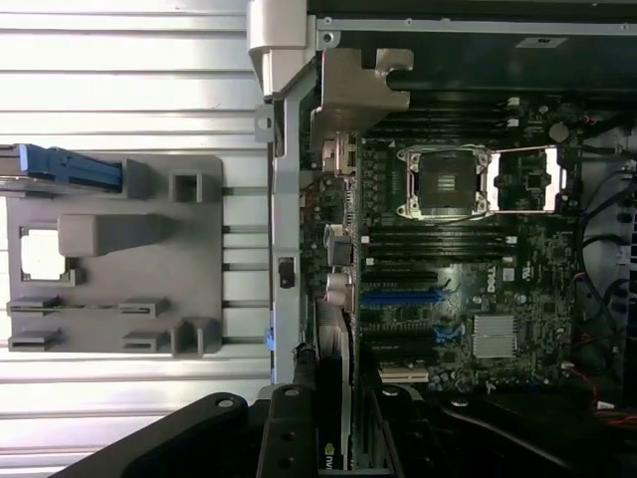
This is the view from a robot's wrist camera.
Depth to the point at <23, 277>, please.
39.0 cm
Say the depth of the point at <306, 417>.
9.2 cm
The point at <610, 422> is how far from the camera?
35.1 cm
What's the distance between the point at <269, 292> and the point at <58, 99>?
29.4 cm
